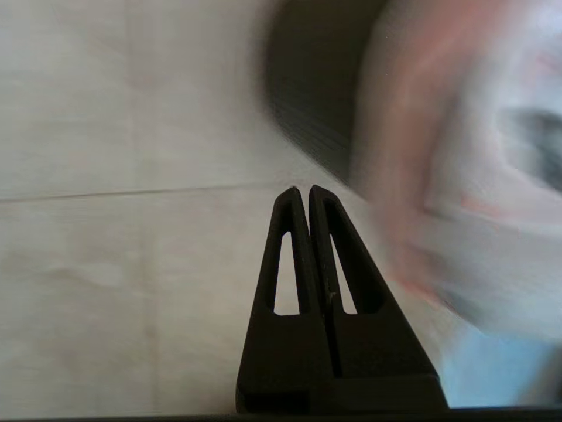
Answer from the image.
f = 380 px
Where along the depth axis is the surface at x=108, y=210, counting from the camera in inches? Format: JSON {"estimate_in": 14.5}
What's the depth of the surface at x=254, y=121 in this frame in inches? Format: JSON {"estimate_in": 15.5}
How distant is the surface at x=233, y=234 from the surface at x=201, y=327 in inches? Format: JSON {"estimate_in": 5.2}
